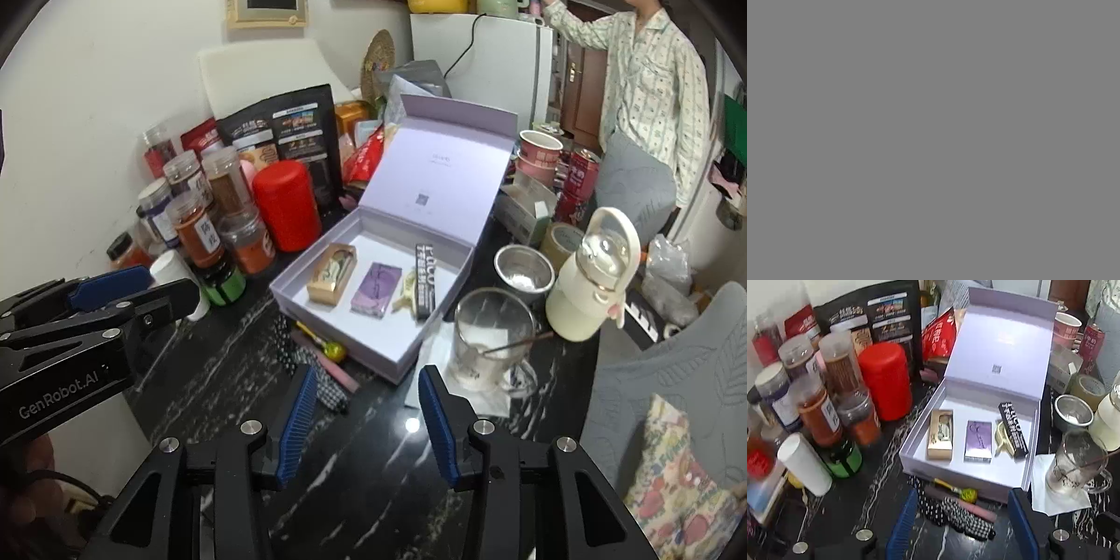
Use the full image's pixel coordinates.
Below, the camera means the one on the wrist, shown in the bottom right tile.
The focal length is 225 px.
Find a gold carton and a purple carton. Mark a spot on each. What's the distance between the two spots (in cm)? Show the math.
Gold carton: at (940, 435), depth: about 41.7 cm
Purple carton: at (978, 440), depth: about 43.7 cm
Difference in the image plane: about 7.4 cm
Depth difference = 43.7 - 41.7 = 2.0 cm
Distance = sqrt(difference in the image plane^2 + depth difference^2) = sqrt(7.4^2 + 2.0^2) = 7.7 cm
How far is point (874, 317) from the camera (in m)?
0.414
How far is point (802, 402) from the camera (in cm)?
27.1
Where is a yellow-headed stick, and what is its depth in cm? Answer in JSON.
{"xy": [963, 493], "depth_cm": 36.3}
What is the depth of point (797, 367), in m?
0.278
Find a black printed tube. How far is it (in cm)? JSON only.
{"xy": [1013, 429], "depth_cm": 43.6}
